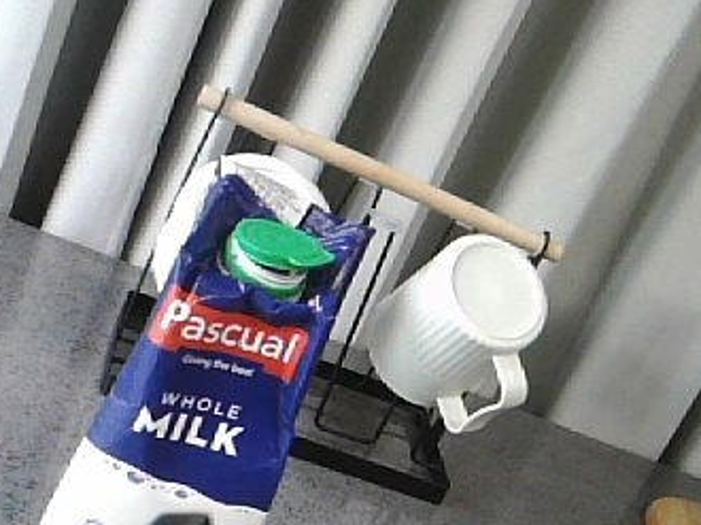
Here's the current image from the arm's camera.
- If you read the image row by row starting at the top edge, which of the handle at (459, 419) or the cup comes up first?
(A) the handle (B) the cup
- B
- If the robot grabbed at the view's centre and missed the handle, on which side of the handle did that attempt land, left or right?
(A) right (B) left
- B
